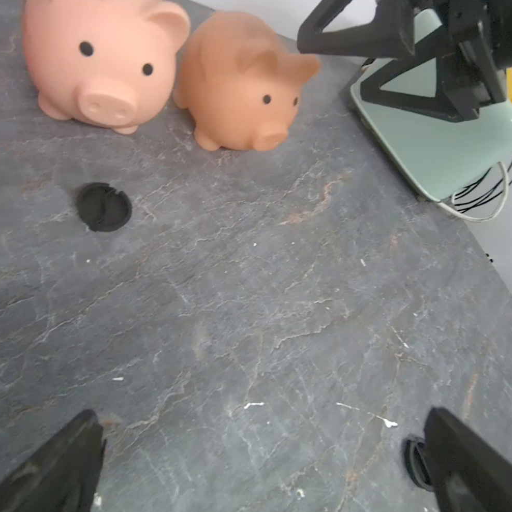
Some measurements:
Estimate the straight-line distance from the gripper tips to the peach-tan pig at x=243, y=80. 24.0 centimetres.
